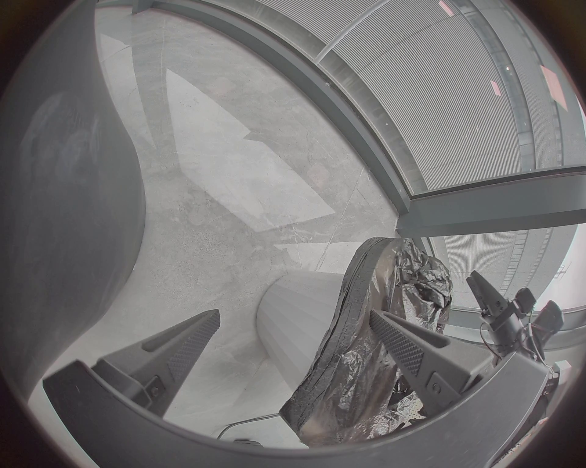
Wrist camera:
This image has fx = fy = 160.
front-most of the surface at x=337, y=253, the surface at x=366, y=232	the surface at x=337, y=253
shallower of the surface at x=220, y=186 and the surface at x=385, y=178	the surface at x=220, y=186
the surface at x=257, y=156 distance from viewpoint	0.28 metres
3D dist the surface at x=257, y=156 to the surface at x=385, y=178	0.44 metres
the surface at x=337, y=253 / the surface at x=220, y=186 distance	0.29 metres
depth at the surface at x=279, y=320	0.21 metres
